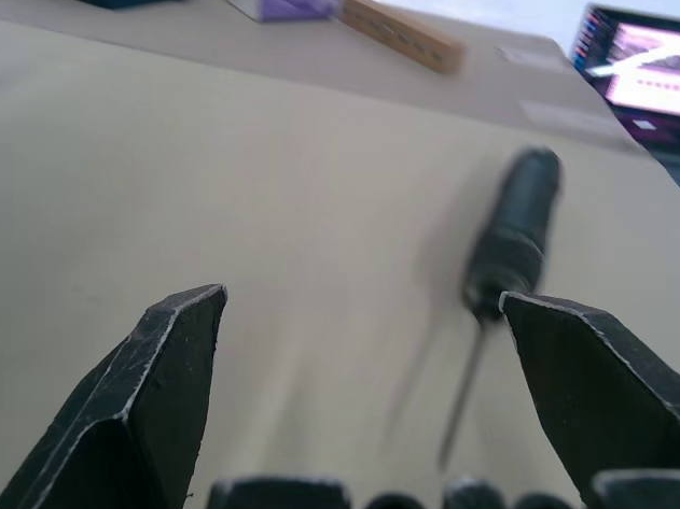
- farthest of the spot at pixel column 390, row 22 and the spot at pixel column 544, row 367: the spot at pixel column 390, row 22
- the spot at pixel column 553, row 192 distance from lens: 26.2 centimeters
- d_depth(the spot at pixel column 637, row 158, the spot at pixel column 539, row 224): 16.3 centimeters
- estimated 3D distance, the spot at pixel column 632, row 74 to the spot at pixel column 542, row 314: 86.8 centimeters
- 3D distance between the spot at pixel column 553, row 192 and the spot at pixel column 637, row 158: 20.2 centimeters
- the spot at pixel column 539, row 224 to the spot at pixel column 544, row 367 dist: 16.4 centimeters
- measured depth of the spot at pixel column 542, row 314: 8.6 centimeters
